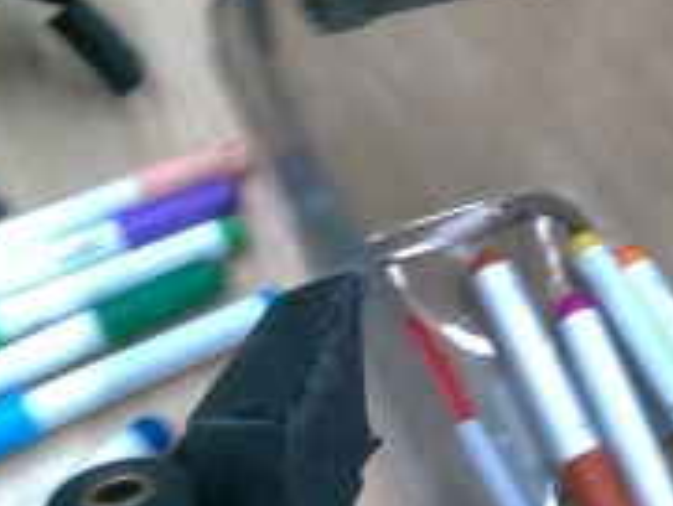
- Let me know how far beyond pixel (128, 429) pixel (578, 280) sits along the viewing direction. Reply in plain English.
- How much farther pixel (578, 280) is than pixel (128, 429) from the camera: 1.7 in.
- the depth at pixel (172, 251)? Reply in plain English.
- The camera is separated from pixel (172, 251) by 12.3 in.
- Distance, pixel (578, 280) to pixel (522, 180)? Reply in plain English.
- Pixel (578, 280) and pixel (522, 180) sit about 2.1 in from each other.
